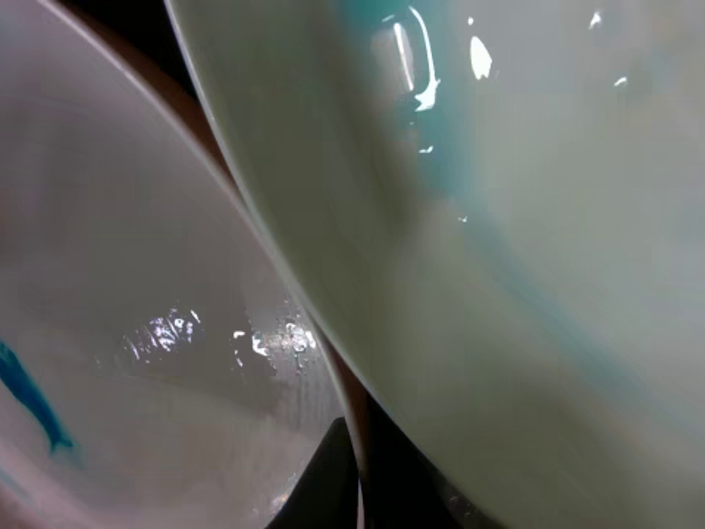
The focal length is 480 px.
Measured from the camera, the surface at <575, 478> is 7.3 centimeters away.
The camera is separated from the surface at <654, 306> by 6.5 centimeters.
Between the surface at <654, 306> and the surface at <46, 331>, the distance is 14.5 centimeters.
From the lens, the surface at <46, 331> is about 13.4 centimeters away.
